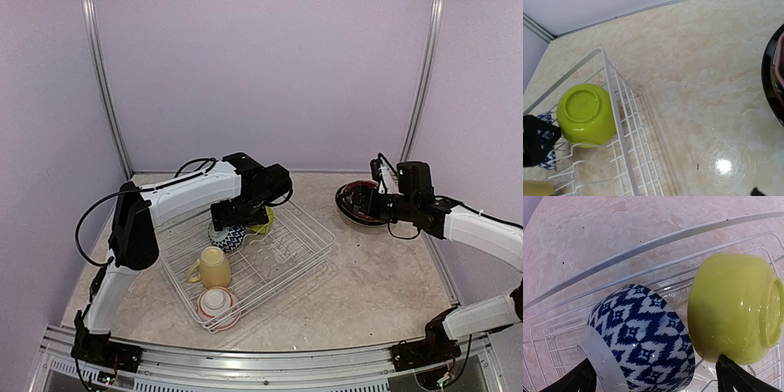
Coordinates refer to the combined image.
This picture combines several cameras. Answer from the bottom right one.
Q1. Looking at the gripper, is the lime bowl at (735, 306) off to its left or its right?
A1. Right.

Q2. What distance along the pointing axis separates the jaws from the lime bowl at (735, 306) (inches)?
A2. ~0.3 inches.

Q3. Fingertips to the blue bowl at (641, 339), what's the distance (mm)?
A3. ~29 millimeters.

